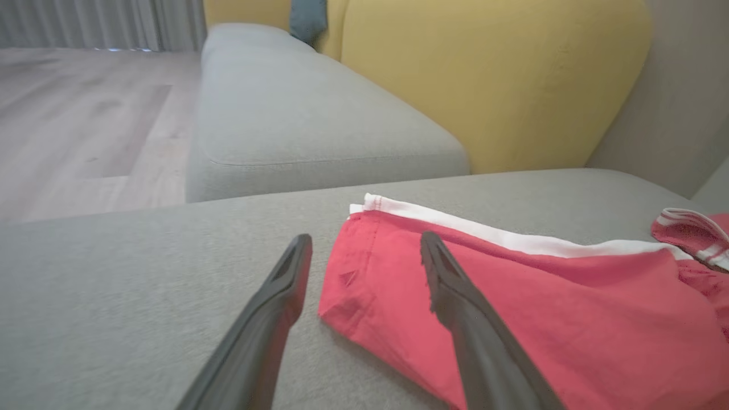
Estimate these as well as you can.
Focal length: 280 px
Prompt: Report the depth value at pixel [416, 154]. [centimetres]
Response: I'd say 54.5 centimetres.

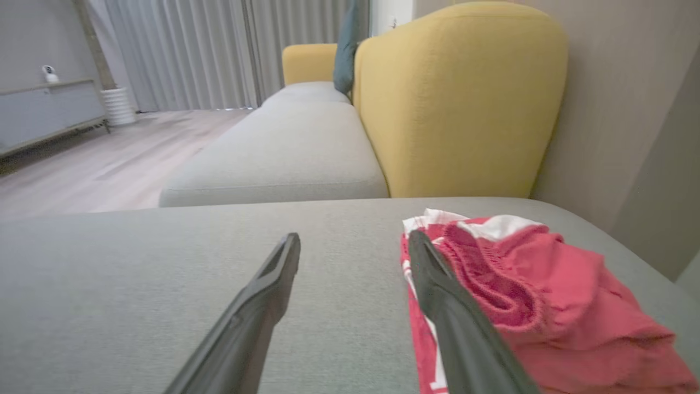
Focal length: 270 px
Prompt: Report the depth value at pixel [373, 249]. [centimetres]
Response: I'd say 33.1 centimetres.

